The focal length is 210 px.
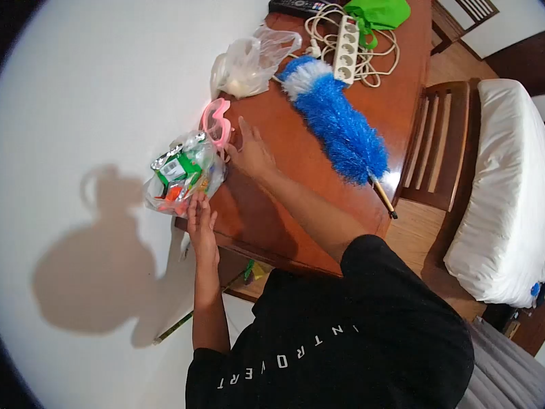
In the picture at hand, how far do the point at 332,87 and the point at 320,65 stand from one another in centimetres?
7.0

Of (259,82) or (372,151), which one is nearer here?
(259,82)

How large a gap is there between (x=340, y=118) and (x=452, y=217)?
4.986ft

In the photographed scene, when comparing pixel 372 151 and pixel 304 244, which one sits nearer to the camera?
pixel 372 151

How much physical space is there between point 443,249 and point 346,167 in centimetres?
142.9

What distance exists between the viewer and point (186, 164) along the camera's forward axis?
0.42 meters

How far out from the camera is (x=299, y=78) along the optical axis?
45.0cm

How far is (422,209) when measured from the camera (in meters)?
1.17

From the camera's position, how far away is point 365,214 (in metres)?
0.54

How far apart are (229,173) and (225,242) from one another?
19.8 cm

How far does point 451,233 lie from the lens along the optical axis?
3.912ft

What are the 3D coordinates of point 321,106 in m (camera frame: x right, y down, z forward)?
(0.118, -0.243, 0.467)

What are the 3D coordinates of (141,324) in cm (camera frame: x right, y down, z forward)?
(-37.8, 33.2, 42.7)

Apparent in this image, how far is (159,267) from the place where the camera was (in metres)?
0.54

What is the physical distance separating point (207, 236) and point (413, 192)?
55.0 cm

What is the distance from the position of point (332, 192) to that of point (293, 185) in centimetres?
20.1

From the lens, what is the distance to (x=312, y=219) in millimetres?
345

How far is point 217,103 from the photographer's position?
51.2 cm

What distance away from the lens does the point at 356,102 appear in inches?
20.29

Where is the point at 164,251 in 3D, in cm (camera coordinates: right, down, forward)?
(-32.1, 13.7, 54.5)
